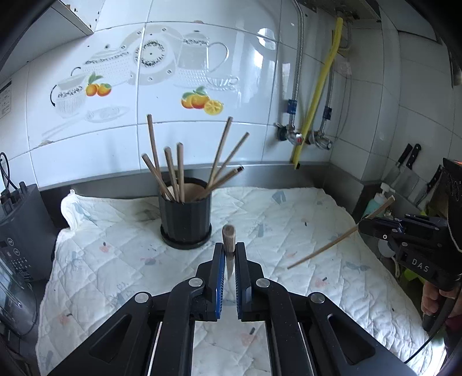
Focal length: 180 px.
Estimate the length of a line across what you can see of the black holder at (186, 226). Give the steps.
Actual size: about 9.7 cm
Edge pixels: (161, 222), (210, 221)
Apparent size = sqrt((210 - 161)^2 + (222 - 221)^2) = 49 px
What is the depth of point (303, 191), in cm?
55.5
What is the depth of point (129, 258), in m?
0.295
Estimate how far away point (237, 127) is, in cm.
42.3
